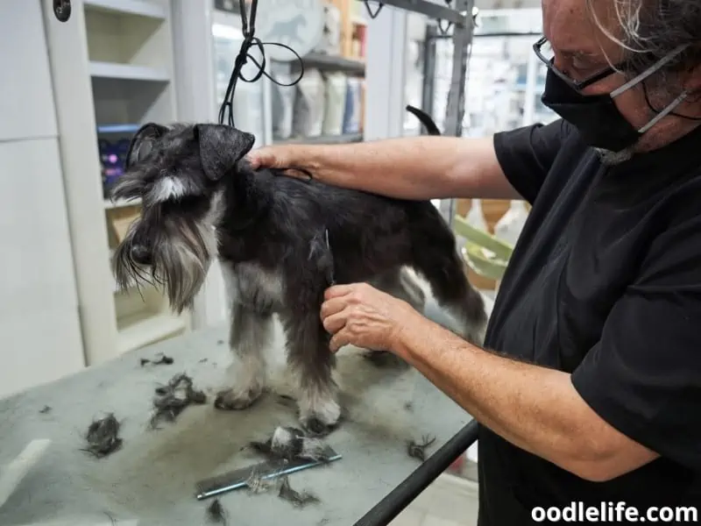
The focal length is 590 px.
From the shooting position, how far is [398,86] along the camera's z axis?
9.25ft

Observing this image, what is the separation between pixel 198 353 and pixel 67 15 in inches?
39.1

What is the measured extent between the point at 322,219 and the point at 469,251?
54.5 inches

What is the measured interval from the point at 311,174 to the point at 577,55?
2.25 feet

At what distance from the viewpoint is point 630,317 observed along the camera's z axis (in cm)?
69

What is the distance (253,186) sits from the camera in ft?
3.75

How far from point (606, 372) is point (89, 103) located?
6.05 ft

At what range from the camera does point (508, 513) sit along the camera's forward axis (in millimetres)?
981

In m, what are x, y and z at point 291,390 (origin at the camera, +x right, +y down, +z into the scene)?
(-0.13, 0.29, 1.34)

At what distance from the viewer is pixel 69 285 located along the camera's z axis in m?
2.11

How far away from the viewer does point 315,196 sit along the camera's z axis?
123cm

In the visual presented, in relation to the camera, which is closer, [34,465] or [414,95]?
[34,465]

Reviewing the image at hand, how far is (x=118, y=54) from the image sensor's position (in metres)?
2.43

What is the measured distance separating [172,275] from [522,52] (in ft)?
8.84

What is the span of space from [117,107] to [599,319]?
2246 millimetres

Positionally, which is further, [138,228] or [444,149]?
[444,149]

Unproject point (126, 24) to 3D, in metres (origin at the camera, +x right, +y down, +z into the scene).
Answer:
(-0.90, -0.96, 2.38)

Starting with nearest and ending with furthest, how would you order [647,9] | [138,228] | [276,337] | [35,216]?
[647,9] < [138,228] < [276,337] < [35,216]

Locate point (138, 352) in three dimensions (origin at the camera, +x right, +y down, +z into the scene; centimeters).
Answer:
(-54, 23, 151)

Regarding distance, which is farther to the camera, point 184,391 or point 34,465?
point 184,391

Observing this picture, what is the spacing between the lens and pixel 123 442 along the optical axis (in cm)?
112

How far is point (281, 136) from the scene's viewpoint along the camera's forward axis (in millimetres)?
3279

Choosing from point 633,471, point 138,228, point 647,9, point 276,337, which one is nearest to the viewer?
point 647,9
